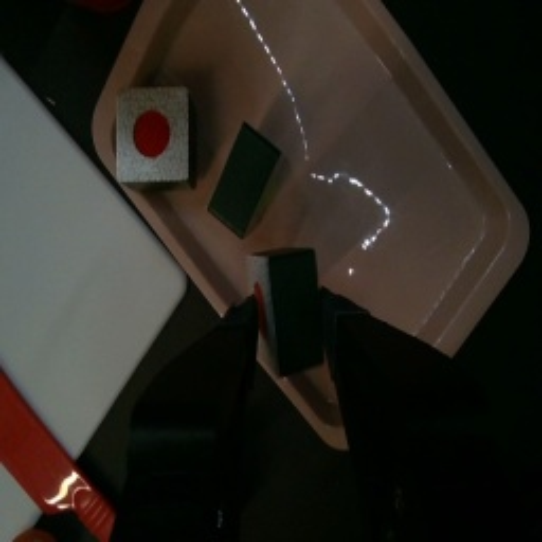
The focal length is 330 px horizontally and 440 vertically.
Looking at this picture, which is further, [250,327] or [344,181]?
[344,181]

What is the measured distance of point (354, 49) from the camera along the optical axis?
17.6 cm

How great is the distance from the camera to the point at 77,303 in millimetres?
206

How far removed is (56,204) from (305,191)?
150 mm

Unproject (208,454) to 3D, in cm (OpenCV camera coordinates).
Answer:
(-1.4, 2.9, 7.0)

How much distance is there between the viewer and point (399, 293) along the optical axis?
0.626 feet

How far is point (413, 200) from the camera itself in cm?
18.3

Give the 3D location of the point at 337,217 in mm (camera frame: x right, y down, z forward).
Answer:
(37, -23, 188)

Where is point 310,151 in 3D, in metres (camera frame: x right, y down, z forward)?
(0.021, -0.050, 0.184)

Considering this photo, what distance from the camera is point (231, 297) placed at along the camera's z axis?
0.635ft

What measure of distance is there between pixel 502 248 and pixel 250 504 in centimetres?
18.9

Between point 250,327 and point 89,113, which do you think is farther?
point 89,113

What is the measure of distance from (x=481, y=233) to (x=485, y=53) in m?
0.071

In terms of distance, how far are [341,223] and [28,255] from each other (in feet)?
0.631

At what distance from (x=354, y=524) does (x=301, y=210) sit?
15.4cm

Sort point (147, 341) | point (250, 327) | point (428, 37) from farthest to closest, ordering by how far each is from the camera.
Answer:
point (147, 341) > point (428, 37) > point (250, 327)

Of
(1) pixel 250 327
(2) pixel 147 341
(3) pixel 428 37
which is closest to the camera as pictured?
(1) pixel 250 327

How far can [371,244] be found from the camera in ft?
0.618

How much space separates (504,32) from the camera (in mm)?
169

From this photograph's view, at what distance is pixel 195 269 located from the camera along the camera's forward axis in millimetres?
188

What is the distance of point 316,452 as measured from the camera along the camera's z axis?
208 mm

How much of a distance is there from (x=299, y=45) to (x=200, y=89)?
58mm
